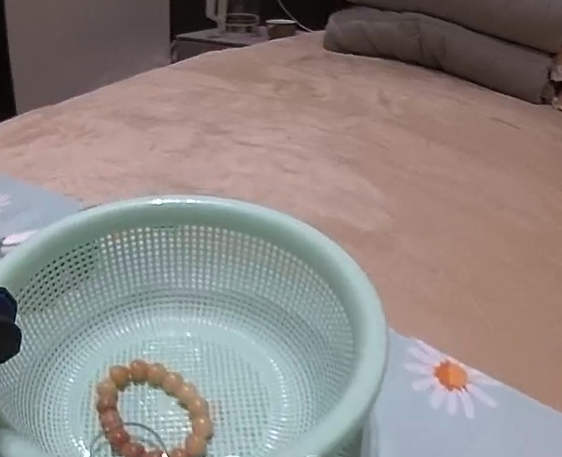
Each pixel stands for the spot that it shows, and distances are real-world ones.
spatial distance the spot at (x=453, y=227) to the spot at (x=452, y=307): 13.2 cm.
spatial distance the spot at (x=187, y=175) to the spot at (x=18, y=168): 22.6 cm.
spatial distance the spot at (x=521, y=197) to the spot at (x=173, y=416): 49.2 cm.
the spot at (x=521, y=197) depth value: 57.8 cm.
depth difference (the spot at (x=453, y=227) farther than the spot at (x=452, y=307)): 11.1 cm.
